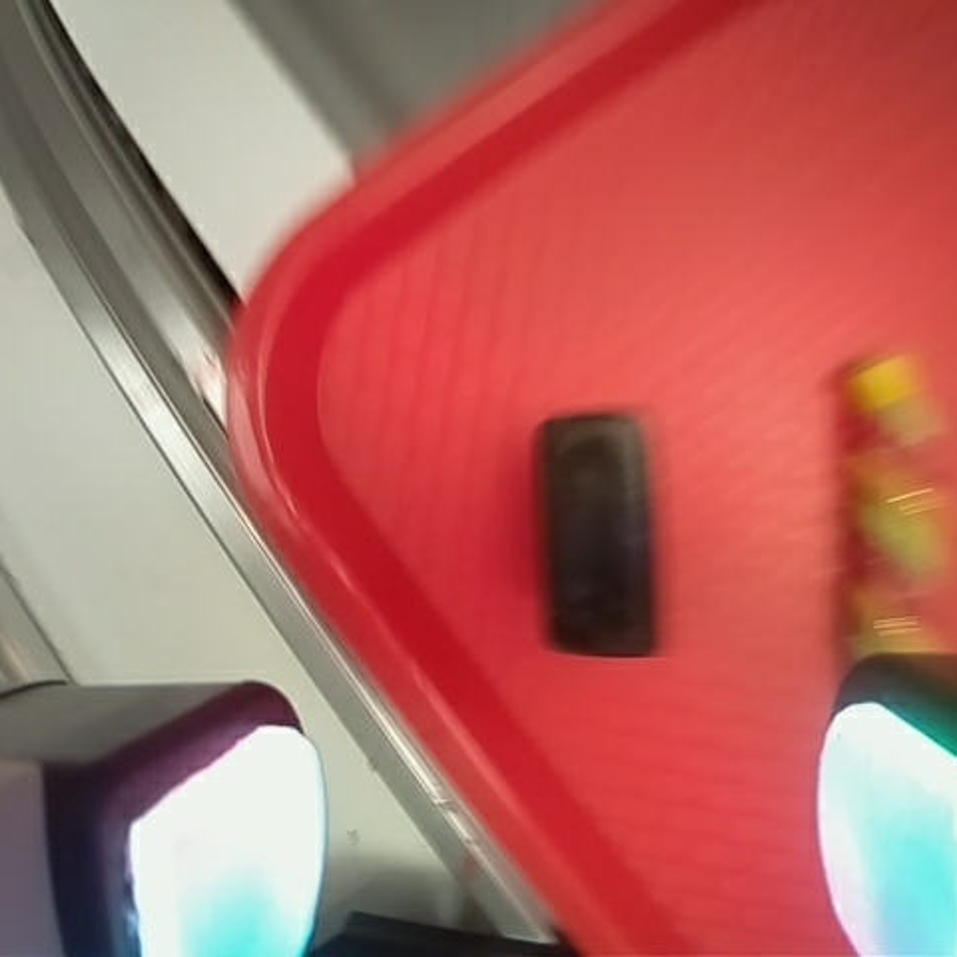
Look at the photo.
Any box in view? True or false? True.
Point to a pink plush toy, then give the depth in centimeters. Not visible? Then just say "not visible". not visible
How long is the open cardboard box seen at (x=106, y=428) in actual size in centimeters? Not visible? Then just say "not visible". not visible
